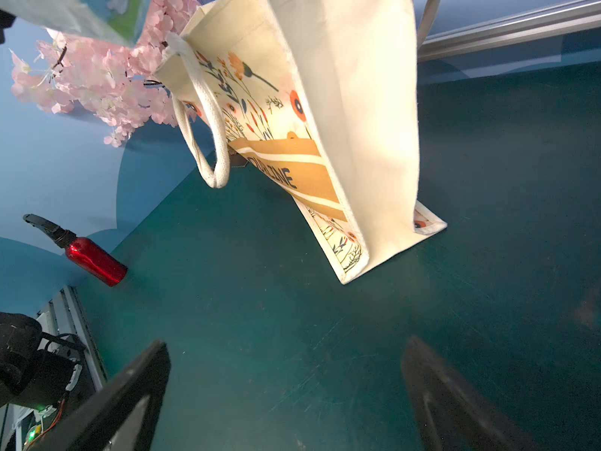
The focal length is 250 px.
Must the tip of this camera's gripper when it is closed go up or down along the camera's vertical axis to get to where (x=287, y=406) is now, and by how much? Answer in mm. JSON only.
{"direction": "down", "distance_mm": 123}

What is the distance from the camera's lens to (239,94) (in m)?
0.242

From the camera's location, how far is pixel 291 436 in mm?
245

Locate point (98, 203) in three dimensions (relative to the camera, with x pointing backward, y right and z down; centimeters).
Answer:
(-61.3, -53.0, -5.3)

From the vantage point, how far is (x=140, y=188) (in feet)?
2.191

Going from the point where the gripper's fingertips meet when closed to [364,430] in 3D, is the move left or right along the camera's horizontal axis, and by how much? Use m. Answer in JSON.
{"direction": "right", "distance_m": 0.062}

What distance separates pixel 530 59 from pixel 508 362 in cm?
47.0

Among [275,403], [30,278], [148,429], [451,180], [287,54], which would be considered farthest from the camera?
[30,278]

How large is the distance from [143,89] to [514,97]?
1.963 ft

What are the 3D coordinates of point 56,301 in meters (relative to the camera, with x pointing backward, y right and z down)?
(-0.573, -0.603, 0.176)

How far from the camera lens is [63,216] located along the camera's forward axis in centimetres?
57.1

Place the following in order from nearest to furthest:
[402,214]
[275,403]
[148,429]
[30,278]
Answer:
1. [148,429]
2. [275,403]
3. [402,214]
4. [30,278]

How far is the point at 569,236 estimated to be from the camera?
0.895 ft

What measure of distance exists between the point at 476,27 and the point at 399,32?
34.7cm

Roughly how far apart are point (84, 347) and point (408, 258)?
552 mm

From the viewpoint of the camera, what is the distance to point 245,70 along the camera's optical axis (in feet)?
0.706

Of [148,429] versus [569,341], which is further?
[569,341]

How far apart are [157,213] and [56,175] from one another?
23.2 centimetres

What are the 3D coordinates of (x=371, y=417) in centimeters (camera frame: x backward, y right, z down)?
(-23.4, 6.1, 15.7)

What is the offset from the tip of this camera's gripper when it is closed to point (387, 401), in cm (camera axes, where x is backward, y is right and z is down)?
(-14.1, 8.4, 9.8)

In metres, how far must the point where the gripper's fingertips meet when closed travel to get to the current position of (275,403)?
0.212

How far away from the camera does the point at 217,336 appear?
34.4cm

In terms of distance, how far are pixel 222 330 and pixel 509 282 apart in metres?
0.331

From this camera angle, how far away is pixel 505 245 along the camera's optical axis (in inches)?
11.36

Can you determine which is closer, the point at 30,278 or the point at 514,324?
the point at 514,324

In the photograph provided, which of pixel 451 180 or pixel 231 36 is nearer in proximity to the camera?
pixel 231 36

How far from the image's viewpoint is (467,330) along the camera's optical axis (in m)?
0.252
